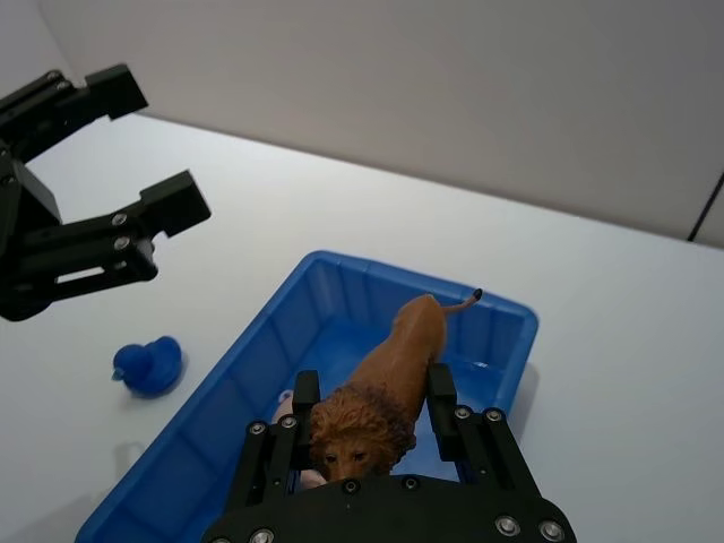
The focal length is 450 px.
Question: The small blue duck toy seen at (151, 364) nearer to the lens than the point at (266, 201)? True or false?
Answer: True

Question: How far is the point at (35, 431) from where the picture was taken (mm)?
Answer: That's 362 millimeters.

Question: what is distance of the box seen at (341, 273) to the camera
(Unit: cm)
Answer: I'd estimate 35.2 centimeters.

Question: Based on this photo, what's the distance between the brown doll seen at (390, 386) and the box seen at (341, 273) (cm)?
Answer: They're about 20.2 centimeters apart.

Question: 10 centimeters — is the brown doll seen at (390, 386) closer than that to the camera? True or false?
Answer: False

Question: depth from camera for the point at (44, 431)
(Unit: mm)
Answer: It's about 361 millimeters away.

